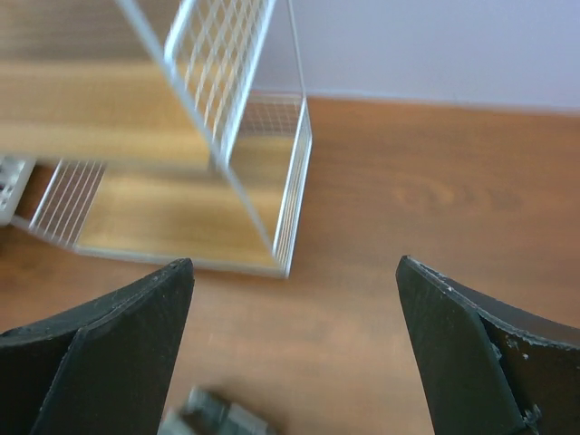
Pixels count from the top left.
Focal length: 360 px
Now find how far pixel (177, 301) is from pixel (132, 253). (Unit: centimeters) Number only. 38.2
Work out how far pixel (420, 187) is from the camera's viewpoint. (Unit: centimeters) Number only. 45.0
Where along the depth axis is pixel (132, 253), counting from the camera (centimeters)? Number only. 46.9
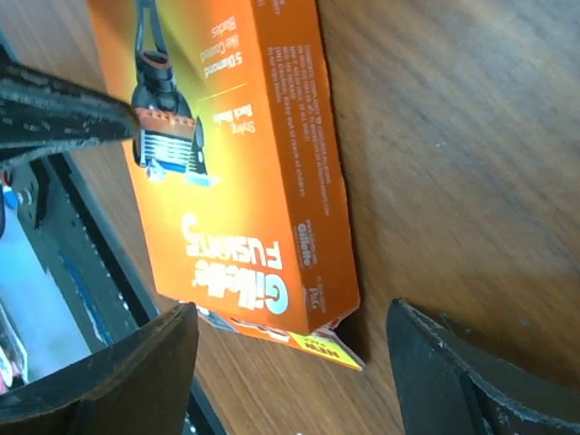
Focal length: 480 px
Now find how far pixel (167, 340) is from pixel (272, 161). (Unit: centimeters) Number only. 5.8
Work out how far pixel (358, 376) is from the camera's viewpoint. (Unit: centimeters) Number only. 17.1
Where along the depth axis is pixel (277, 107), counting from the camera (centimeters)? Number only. 13.5
